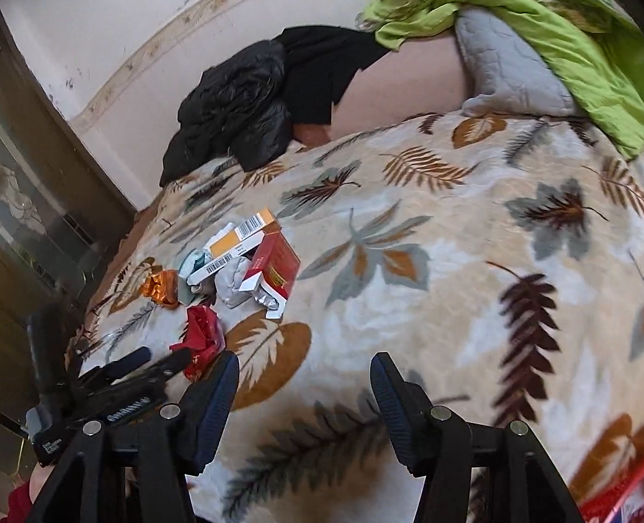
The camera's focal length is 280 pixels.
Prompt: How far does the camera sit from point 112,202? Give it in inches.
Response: 38.4 inches.

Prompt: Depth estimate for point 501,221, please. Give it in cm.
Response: 27.1 centimetres.

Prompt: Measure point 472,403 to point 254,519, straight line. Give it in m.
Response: 0.205 metres.

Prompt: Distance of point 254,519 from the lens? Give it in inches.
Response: 6.3 inches.

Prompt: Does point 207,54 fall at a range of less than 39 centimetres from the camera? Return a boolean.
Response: False

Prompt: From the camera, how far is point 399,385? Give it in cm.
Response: 9.2 centimetres.

